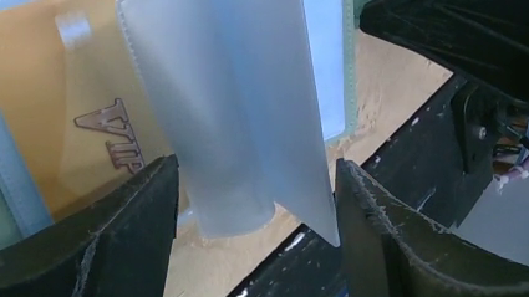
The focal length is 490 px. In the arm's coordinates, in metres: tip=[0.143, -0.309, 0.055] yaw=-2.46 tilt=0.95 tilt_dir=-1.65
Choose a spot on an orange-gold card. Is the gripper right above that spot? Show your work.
Orange-gold card: pixel (51, 54)
Going straight down, the gripper lands at: (219, 154)
Gap right in the image ≈ -0.046 m
Gap up in the image ≈ 0.036 m
Image right, in the arm's axes = (cos(yaw), sin(yaw)) = (cos(-2.46), sin(-2.46)) = (-0.777, -0.630)
Image up, in the arm's axes = (-sin(yaw), cos(yaw)) = (0.630, -0.777)
Move = gap right × image right + gap up × image up = -0.046 × (-0.777, -0.630) + 0.036 × (0.630, -0.777) = (0.058, 0.001) m
Target = tip + move = (0.143, -0.309) + (0.058, 0.001) = (0.201, -0.308) m
Length of the move = √(0.058² + 0.001²) = 0.058 m
Lined up (within 0.02 m)? 0.058 ≥ 0.02, so no
